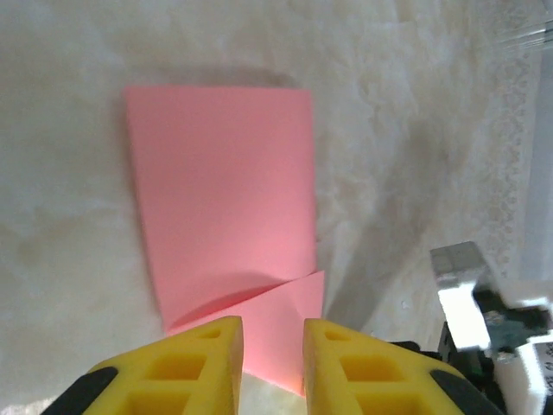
Of the spot at (492, 387) and the spot at (70, 60), the one nearer the lens is the spot at (70, 60).
The distance from the camera to the spot at (124, 48) is 128 mm.
The direct distance between the spot at (404, 371) and the spot at (492, 387) works out to 147 mm.
